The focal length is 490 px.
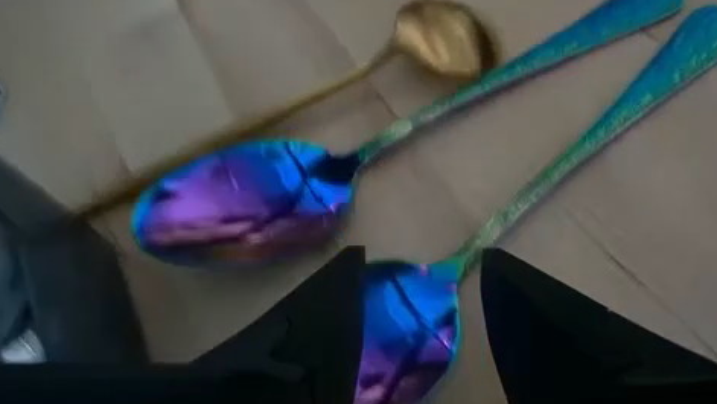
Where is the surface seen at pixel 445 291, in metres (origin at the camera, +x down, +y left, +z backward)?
(0.026, -0.025, -0.140)

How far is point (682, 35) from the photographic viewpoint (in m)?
0.165

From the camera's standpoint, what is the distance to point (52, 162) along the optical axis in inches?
7.48

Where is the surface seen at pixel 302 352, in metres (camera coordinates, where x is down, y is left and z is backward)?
(0.019, 0.007, -0.062)

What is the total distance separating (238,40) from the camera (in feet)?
0.656

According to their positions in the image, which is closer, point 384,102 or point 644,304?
point 644,304

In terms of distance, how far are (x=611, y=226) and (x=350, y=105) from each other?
3.78 inches

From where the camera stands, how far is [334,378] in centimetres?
7.1

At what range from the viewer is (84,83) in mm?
204

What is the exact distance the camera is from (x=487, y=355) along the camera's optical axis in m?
0.138

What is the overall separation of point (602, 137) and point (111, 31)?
0.656 ft

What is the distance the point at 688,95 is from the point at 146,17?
0.214 m

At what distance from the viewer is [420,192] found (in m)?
0.161

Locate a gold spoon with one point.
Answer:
(437, 35)

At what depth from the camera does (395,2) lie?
19.5 cm

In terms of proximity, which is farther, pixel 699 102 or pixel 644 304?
pixel 699 102

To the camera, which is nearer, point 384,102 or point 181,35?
point 384,102
